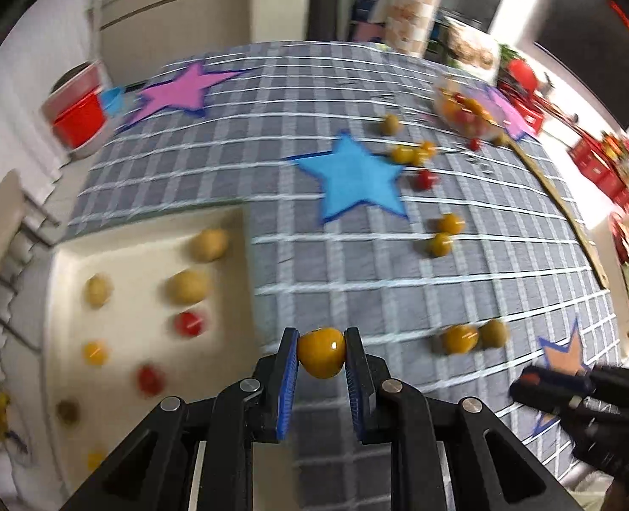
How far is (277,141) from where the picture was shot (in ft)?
0.869

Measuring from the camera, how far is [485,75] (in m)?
0.997

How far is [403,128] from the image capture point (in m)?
0.293

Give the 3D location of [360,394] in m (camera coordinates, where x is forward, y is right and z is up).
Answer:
(0.075, 0.015, -0.045)

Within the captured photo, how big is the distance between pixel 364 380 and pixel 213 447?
53mm

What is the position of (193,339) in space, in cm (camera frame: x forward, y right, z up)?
(16.8, -8.8, -6.0)

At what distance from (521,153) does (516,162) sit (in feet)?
0.098

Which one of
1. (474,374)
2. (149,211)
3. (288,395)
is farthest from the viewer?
(149,211)

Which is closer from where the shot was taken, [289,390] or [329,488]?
[289,390]

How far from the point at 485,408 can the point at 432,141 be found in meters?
0.316

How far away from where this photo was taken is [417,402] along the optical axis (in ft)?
0.221

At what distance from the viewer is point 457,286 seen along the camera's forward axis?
0.667 feet

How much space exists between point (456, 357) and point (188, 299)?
20.8 centimetres

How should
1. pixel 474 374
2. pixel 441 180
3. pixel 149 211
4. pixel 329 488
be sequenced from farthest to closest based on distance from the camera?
pixel 441 180
pixel 149 211
pixel 474 374
pixel 329 488

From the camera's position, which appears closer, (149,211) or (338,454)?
(338,454)

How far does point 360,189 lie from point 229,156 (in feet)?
0.459

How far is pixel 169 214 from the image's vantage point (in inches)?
7.18

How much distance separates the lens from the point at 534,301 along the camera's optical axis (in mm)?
202

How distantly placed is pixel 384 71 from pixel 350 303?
1.383 ft

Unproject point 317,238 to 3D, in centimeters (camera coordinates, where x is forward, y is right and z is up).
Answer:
(21.5, 0.3, 1.4)

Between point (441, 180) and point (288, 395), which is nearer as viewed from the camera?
point (288, 395)

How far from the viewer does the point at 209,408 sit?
6.9 centimetres

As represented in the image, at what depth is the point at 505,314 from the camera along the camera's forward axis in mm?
193
